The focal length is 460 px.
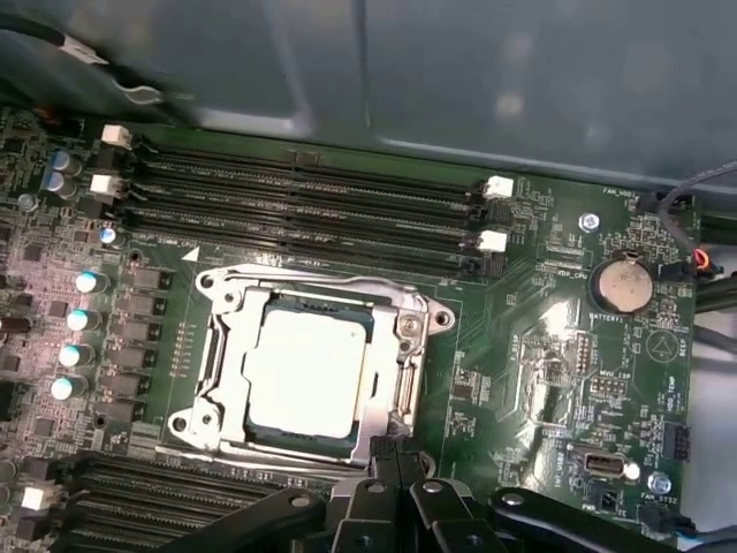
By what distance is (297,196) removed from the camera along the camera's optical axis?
184mm

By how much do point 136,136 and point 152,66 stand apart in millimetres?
31

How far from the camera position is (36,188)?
19.0 cm

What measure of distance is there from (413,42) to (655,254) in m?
0.129

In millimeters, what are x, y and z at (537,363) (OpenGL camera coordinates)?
(66, -31, -175)

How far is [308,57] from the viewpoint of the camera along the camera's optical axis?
133mm

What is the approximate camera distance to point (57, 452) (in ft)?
0.578

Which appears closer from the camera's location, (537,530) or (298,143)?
(537,530)

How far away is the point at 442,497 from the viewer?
112 mm

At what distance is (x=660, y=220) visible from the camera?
0.166 meters

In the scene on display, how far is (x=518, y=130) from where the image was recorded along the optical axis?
0.511 ft

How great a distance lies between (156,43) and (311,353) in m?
0.115

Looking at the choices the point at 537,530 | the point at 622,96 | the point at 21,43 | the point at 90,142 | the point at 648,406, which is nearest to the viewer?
the point at 537,530

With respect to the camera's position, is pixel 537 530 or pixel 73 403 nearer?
pixel 537 530

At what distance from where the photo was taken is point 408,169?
0.603 feet

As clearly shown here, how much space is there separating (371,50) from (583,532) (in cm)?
12.8

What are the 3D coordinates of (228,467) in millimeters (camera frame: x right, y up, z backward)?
(-52, -70, -172)

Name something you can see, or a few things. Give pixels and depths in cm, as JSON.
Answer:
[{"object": "cpu cover", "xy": [399, 347], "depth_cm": 17.1}, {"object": "coin battery", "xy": [620, 281], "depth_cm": 17.1}]
